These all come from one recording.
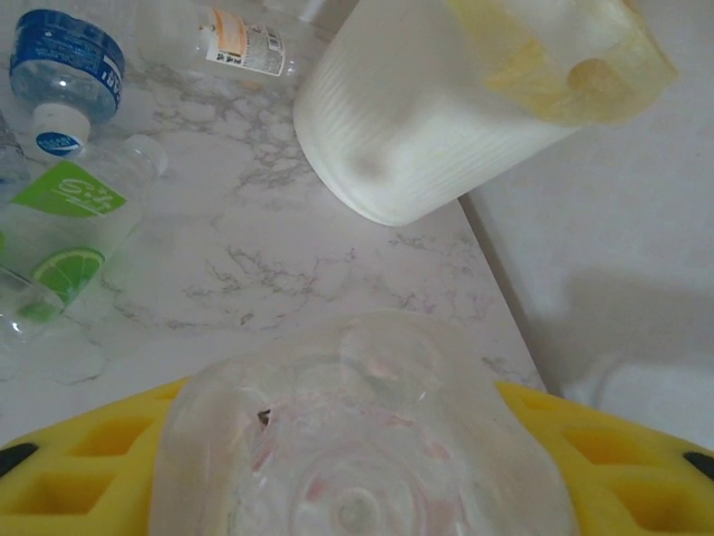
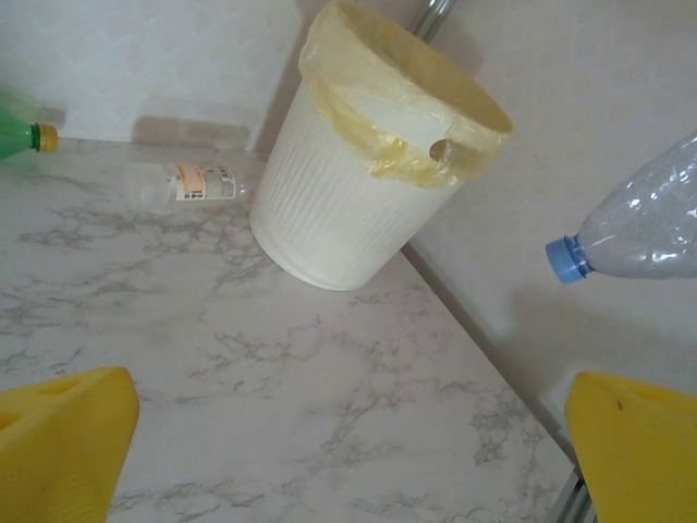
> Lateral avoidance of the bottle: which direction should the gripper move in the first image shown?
right
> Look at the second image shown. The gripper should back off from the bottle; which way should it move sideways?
left
